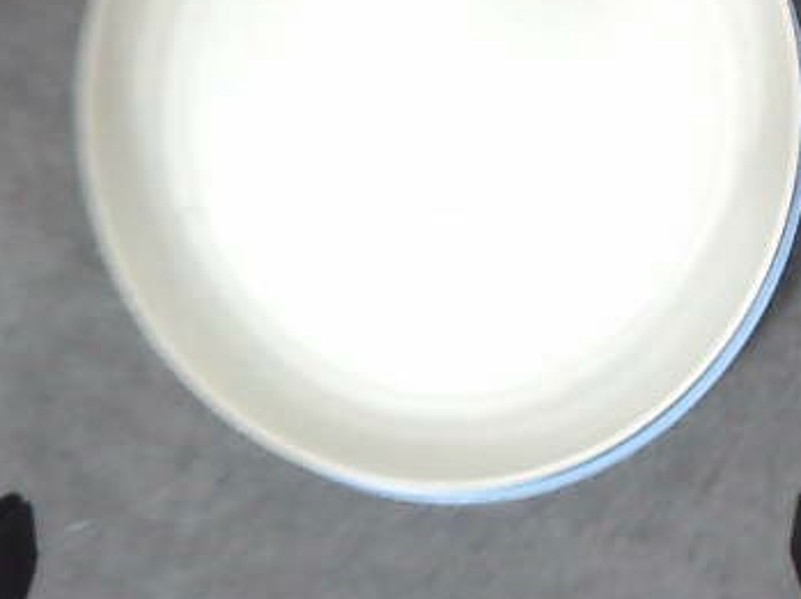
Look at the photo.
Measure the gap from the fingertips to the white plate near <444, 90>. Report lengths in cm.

20.5cm

